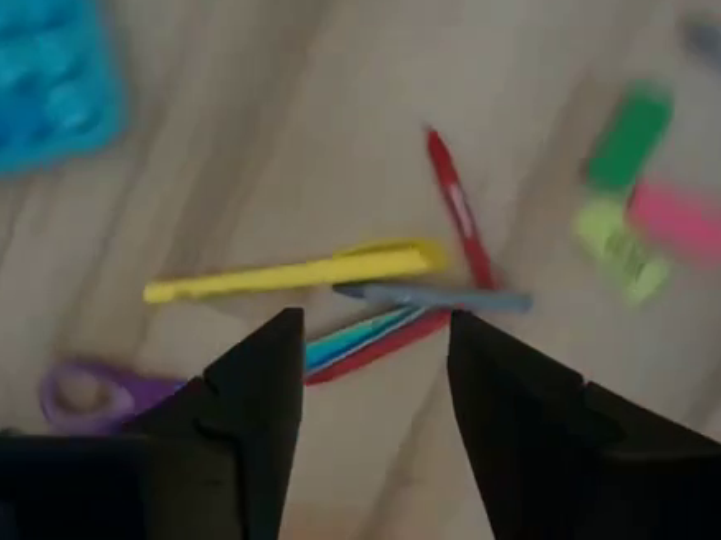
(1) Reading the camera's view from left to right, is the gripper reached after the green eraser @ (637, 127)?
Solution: no
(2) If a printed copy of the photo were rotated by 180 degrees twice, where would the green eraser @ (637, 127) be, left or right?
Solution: right
